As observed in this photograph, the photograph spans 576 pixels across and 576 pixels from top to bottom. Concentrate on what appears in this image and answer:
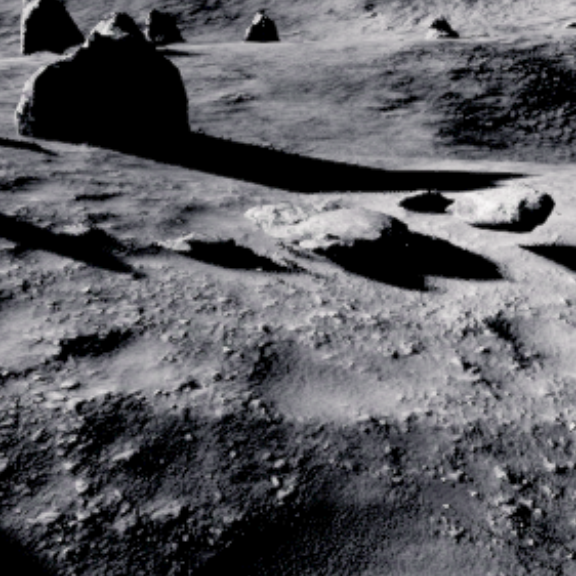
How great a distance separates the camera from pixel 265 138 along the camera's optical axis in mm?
14708

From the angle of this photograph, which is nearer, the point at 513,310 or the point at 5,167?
the point at 513,310

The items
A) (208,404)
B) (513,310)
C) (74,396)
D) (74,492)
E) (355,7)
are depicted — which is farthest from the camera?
(355,7)

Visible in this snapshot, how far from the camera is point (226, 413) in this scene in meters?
3.70

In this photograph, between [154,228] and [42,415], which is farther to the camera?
[154,228]

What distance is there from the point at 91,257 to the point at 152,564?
3735mm

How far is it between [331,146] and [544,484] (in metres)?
11.6

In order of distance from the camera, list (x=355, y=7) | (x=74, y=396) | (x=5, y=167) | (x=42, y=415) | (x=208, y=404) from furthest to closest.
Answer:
(x=355, y=7) > (x=5, y=167) > (x=208, y=404) > (x=74, y=396) > (x=42, y=415)

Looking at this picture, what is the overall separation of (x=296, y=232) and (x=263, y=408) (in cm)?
389

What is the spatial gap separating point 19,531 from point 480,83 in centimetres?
2335

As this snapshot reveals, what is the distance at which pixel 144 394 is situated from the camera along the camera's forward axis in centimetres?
370

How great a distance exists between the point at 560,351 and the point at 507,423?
1355mm

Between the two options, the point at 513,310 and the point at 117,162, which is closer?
the point at 513,310

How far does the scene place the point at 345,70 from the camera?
23801 mm

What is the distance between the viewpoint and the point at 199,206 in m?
8.47

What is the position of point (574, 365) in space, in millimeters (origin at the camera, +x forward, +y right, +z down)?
(5208, 2009, 613)

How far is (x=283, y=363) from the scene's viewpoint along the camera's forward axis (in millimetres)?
4474

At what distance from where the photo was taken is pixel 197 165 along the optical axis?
11152mm

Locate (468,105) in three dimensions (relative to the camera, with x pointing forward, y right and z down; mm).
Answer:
(21018, 4783, -4896)

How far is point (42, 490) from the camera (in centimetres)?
285

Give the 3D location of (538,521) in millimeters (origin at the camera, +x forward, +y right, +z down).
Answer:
(3548, 1263, 1226)

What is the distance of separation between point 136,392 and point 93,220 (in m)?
3.78

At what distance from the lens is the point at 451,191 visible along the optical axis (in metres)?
10.2
